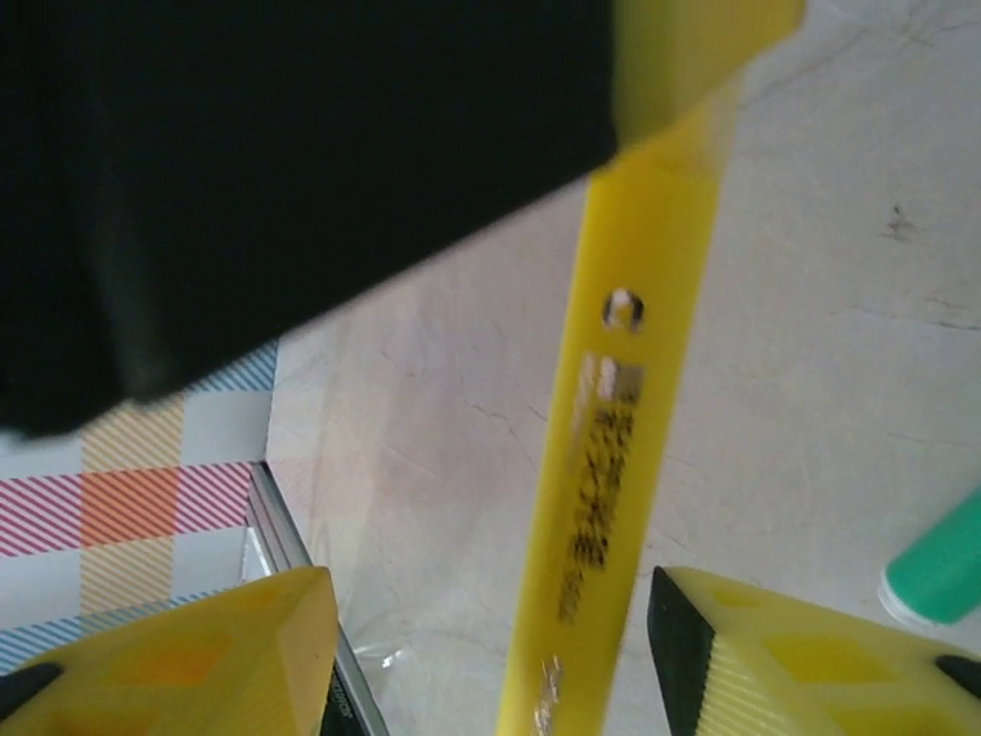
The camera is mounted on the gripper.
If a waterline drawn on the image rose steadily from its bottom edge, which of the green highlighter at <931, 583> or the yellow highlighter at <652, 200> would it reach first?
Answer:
the green highlighter
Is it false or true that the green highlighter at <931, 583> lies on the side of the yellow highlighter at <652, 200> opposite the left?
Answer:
true
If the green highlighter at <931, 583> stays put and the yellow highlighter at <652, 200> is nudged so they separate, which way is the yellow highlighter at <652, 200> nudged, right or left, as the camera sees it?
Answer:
left
